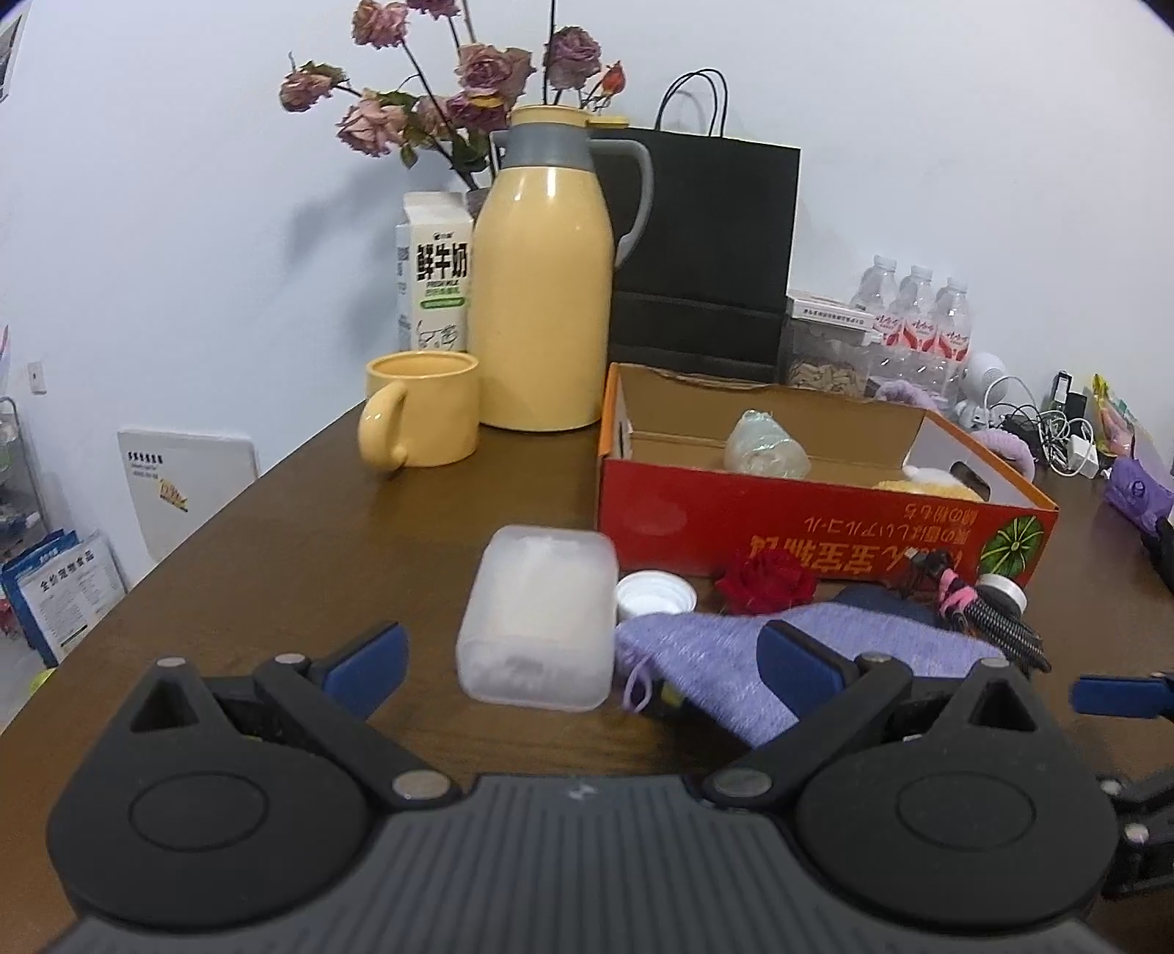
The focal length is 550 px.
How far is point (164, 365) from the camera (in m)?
0.81
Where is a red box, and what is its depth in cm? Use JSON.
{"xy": [674, 511], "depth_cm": 29.7}
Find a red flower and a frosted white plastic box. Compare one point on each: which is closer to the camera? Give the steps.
Red flower: at (772, 581), depth ~ 26.8 cm
Frosted white plastic box: at (536, 641), depth ~ 21.2 cm
Compare the depths: 21.2 < 26.8
Closer to the camera: frosted white plastic box
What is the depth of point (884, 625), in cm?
20.1
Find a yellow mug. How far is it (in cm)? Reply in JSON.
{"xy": [422, 412], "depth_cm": 41.1}
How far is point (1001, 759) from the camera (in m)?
0.05
